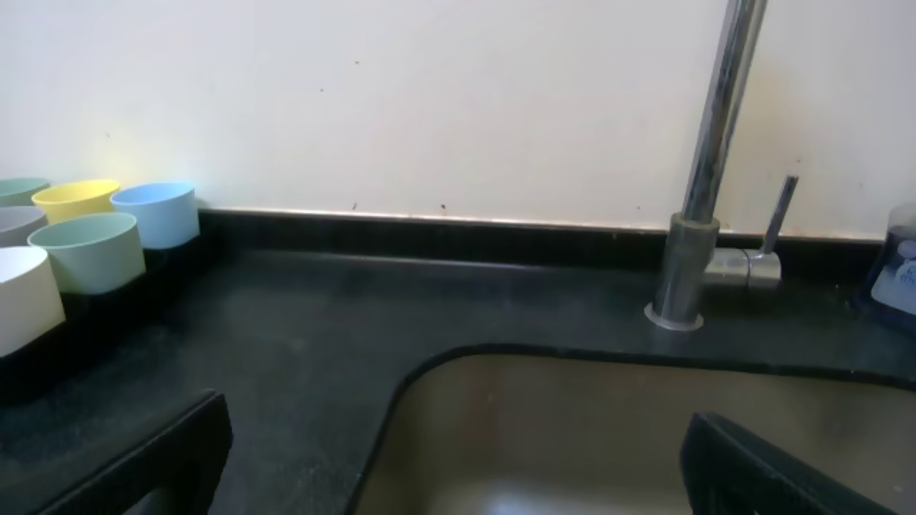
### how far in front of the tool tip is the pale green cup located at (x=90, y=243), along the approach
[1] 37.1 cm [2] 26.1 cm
[2]

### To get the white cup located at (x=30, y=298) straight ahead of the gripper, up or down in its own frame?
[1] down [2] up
[1]

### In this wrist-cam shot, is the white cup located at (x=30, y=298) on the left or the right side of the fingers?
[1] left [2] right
[1]

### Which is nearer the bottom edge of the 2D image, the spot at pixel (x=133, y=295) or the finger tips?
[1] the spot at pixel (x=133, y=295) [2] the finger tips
[2]

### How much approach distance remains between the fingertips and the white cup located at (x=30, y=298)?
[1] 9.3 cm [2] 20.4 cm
[2]

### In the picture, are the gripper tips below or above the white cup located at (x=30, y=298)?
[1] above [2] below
[2]

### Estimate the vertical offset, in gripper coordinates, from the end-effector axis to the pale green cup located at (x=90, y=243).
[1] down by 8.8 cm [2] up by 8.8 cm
[1]

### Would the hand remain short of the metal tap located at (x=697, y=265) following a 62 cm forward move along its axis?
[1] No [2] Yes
[1]

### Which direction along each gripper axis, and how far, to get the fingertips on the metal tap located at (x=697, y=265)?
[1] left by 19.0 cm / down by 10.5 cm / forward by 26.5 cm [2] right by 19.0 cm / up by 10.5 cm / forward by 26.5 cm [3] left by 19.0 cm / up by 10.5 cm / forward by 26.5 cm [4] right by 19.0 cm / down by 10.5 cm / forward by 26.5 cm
[4]

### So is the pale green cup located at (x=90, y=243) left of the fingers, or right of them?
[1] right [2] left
[2]

